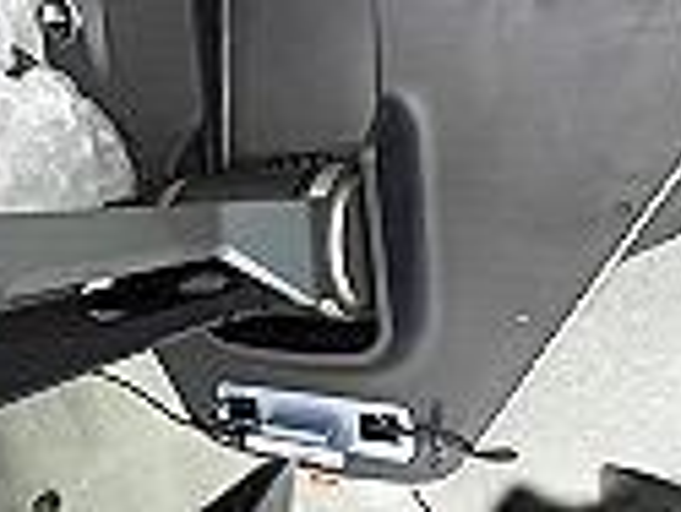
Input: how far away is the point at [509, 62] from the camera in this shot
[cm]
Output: Close to 35.0cm.
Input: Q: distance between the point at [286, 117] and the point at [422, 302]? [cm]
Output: 22.4cm or so.
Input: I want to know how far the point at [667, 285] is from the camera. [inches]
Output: That's 22.5in.
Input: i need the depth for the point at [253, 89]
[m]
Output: It's roughly 0.493m from the lens.
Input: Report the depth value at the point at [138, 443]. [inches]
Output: The depth is 45.6in.
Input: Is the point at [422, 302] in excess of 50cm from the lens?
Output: no
